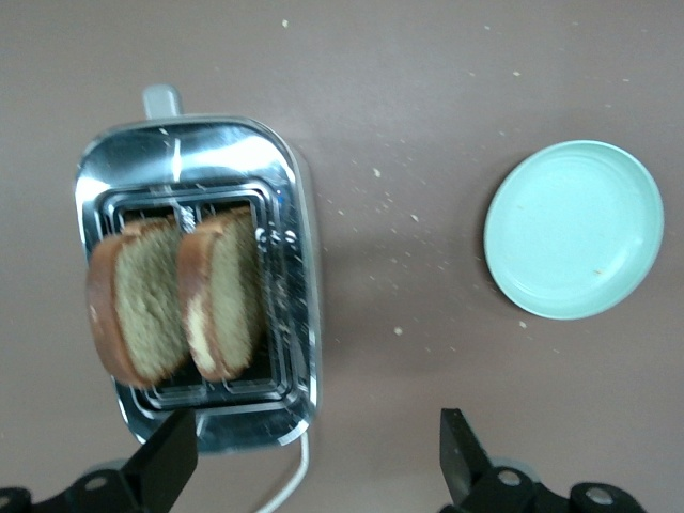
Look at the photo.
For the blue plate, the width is 19.6 cm.
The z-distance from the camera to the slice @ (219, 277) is 24.6 cm.
